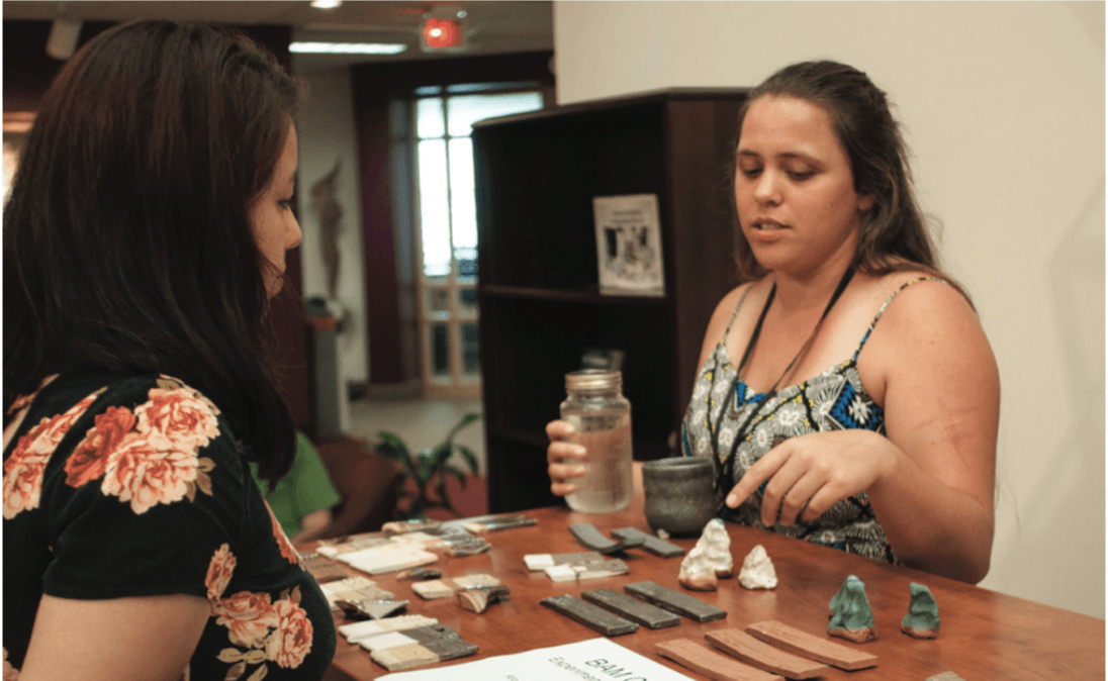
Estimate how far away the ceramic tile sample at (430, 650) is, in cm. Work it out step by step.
Edge pixels: (371, 658), (462, 638)
Real span ~ 9.2 cm
Apparent span = sqrt((462 - 371)**2 + (658 - 638)**2) = 93 px
Focal length ~ 1060 px
Depth = focal length * real span / apparent span = 1060 * 9.2 / 93 = 104.9 cm
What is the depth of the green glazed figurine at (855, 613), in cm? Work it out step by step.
Edge pixels: (852, 575), (852, 641)
Real span ~ 6.5 cm
Apparent span = 641 - 575 = 66 px
Depth = focal length * real span / apparent span = 1060 * 6.5 / 66 = 104.4 cm
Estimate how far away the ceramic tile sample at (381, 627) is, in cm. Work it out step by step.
Edge pixels: (346, 639), (434, 618)
Real span ~ 9.7 cm
Apparent span = sqrt((434 - 346)**2 + (639 - 618)**2) = 90 px
Depth = focal length * real span / apparent span = 1060 * 9.7 / 90 = 114.2 cm
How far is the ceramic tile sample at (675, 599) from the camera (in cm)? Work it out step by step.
Edge pixels: (630, 583), (721, 619)
Real span ~ 10.7 cm
Apparent span = sqrt((721 - 630)**2 + (619 - 583)**2) = 98 px
Depth = focal length * real span / apparent span = 1060 * 10.7 / 98 = 115.7 cm
